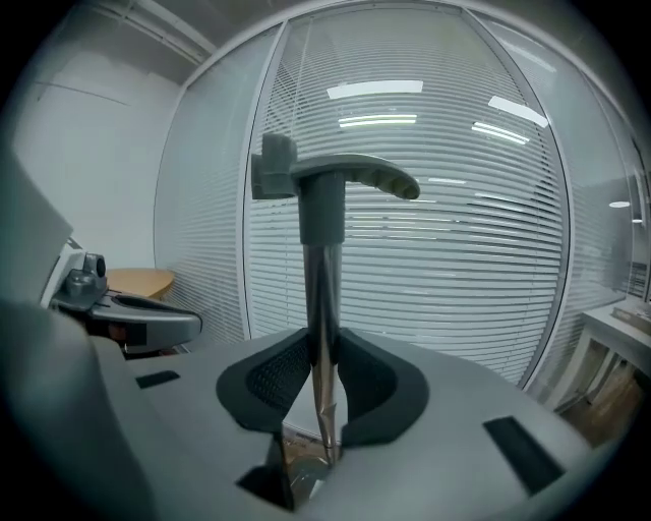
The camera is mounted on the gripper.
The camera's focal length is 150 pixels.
- nearer to lens (the pole at <323, 296> / point <238, 321>): pole at <323, 296>
- depth at point <387, 326> (m): 0.361
- viewer distance to point <208, 133> (m): 0.509
- straight-line distance the pole at <323, 296> to point <387, 326> (m): 0.357
- closer one (point <297, 264>, point <206, 157>): point <297, 264>
